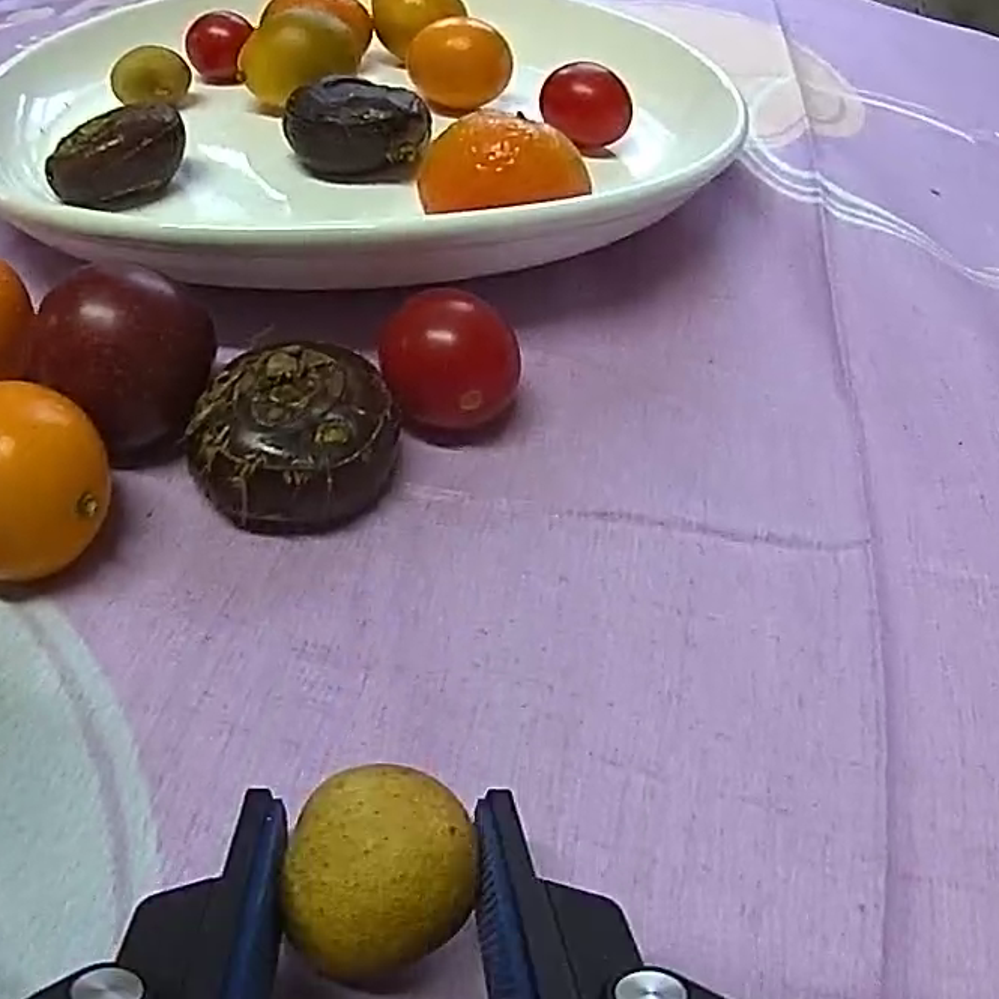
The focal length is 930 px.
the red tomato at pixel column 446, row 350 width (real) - 29 mm
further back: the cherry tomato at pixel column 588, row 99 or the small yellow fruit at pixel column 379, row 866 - The cherry tomato
